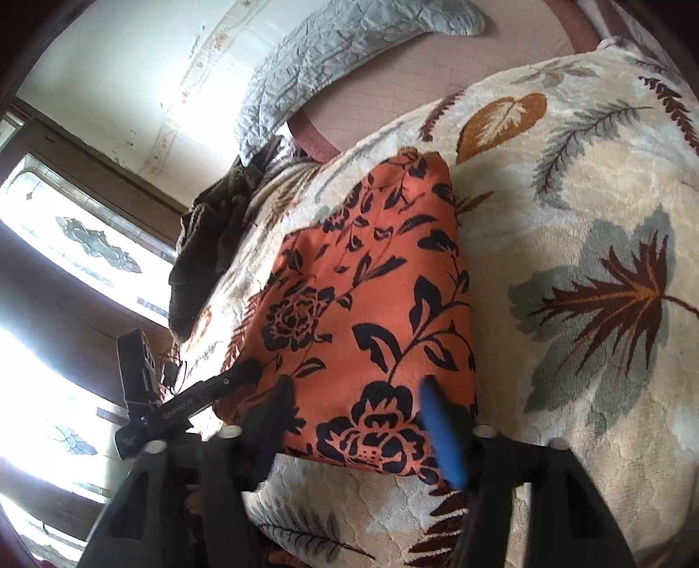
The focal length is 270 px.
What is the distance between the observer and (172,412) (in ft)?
0.547

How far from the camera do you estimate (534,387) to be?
12.8 centimetres

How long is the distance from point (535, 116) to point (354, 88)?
1.268 ft

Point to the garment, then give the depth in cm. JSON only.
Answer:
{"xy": [371, 306], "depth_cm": 17.8}

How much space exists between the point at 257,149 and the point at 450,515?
0.745m

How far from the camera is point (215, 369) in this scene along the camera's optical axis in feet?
1.393

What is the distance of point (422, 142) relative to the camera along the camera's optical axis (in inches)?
12.90

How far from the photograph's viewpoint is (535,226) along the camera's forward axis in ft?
0.561

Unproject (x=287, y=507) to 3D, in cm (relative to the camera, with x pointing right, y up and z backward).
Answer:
(-6.5, -19.2, -20.3)

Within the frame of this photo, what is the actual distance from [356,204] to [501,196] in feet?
0.468

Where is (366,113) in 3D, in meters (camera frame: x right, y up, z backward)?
(0.027, 0.423, -0.473)

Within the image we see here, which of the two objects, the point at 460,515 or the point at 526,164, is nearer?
the point at 460,515

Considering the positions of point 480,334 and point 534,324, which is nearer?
point 534,324

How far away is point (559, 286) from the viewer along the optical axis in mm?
142

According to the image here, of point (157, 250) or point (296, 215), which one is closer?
point (296, 215)

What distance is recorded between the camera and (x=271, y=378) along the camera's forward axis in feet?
0.712

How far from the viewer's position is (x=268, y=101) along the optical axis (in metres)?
0.433

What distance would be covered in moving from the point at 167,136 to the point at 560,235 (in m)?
1.404
